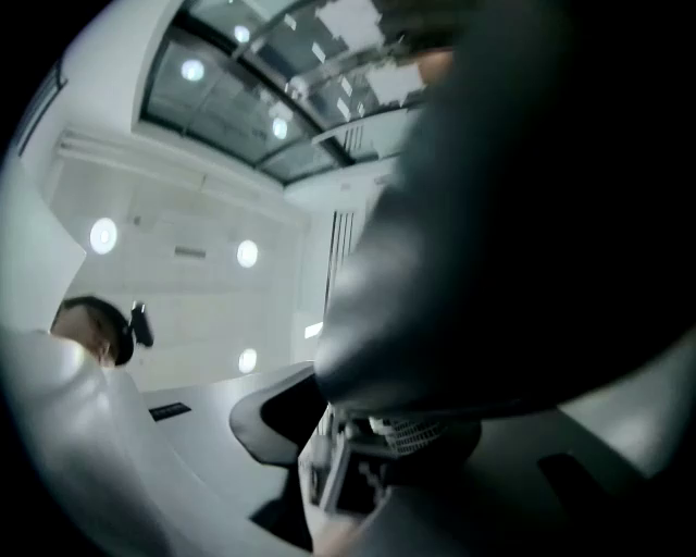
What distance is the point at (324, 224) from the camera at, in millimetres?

4626 millimetres

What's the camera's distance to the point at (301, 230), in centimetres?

495.9 centimetres

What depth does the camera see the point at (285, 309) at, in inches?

192.3 inches

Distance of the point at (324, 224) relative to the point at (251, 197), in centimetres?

209.1 centimetres

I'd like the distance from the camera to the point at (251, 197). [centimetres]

319.5 centimetres

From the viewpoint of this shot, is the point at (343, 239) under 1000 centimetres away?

Yes

